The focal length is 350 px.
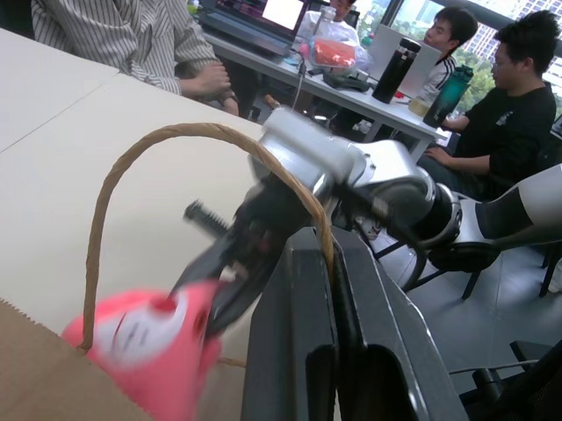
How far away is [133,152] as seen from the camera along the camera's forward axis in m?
0.109

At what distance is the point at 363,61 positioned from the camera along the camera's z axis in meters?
1.118

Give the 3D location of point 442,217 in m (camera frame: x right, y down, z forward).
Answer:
(0.165, 0.006, 0.336)

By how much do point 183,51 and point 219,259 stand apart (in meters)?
1.068

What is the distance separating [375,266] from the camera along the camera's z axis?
0.073 meters

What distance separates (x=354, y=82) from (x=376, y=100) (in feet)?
0.295

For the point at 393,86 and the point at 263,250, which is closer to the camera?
the point at 263,250

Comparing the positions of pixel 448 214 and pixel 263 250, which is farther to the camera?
pixel 448 214

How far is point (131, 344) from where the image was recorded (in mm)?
146

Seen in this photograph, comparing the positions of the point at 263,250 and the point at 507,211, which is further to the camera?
the point at 507,211

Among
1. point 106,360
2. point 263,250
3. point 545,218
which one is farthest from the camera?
point 545,218

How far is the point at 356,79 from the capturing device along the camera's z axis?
1.059m

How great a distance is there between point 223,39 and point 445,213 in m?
0.976

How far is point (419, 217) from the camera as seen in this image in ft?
1.071

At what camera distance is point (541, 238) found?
0.335 metres

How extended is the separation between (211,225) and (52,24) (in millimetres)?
1061

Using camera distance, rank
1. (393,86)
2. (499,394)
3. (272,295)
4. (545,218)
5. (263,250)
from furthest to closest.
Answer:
(393,86) → (499,394) → (545,218) → (263,250) → (272,295)

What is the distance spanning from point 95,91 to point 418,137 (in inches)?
34.69

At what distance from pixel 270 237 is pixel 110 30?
3.336 feet

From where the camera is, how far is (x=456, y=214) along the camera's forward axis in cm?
33.9

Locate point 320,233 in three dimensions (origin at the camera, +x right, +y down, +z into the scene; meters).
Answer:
(0.010, 0.005, 0.079)

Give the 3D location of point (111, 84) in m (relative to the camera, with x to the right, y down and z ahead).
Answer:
(-0.293, -0.232, 0.627)

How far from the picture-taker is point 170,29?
109.7 cm
